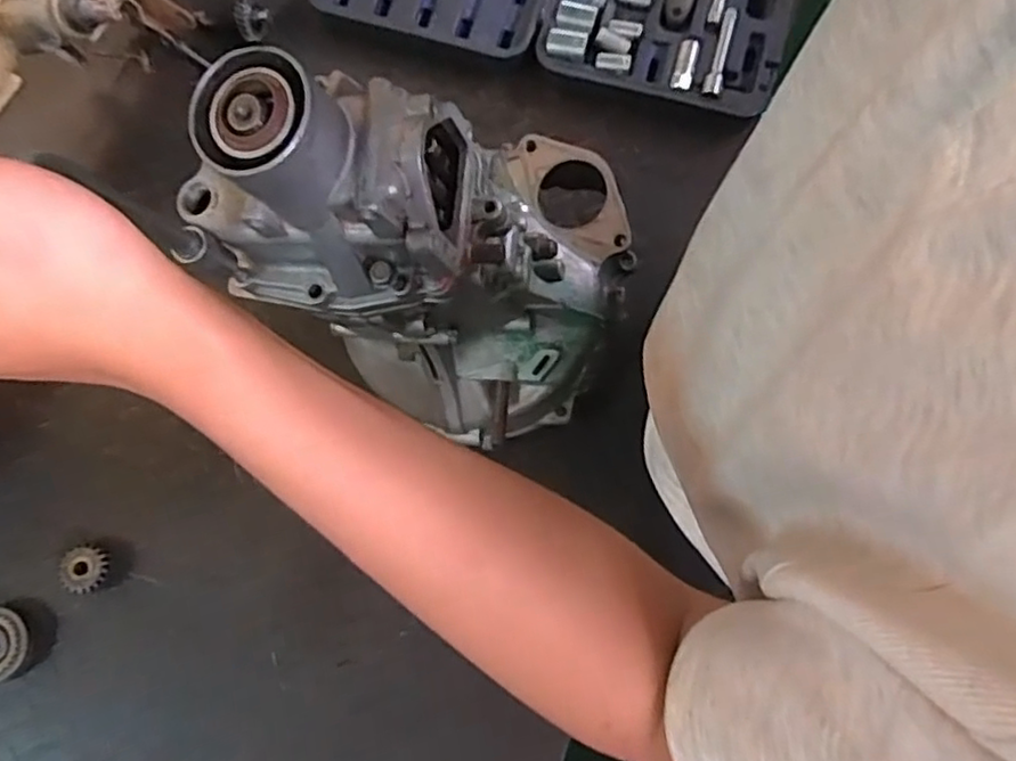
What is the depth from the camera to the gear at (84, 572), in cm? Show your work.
Edge pixels: (58, 568), (110, 568)
Actual size across the view ~ 5.0 cm
Size in pixels = 110 - 58 = 52 px
Focal length ~ 720 px
Distance from the camera = focal length * actual size / size in pixels = 720 * 5.0 / 52 = 69.2 cm
